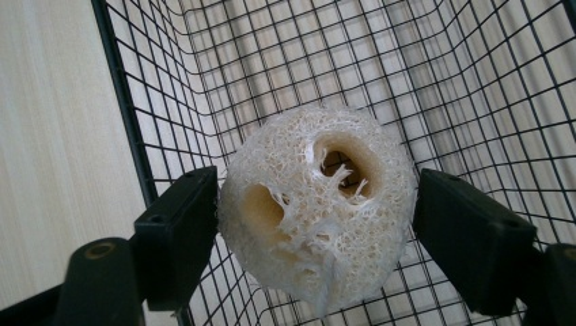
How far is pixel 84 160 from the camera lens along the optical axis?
0.607ft

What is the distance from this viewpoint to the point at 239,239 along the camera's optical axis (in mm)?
88

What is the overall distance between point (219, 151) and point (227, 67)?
5.2cm

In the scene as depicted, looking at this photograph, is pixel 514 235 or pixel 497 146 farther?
pixel 497 146

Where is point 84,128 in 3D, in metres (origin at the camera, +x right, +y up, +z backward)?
(-0.129, 0.022, -0.186)

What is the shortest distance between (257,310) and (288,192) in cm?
11.9

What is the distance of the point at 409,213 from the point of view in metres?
0.086

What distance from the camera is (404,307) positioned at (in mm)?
163

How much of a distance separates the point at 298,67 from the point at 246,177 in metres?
0.109

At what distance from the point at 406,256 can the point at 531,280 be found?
0.354ft

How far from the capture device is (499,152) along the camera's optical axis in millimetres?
162

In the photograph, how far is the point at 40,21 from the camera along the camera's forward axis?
0.193m

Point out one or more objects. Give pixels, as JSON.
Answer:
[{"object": "basket floor", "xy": [477, 82]}]

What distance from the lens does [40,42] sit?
192 millimetres

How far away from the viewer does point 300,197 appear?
82 mm

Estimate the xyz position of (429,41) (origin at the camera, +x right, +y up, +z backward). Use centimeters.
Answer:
(8.2, 7.0, -16.9)

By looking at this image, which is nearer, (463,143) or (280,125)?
(280,125)

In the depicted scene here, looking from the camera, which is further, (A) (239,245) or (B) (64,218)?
(B) (64,218)
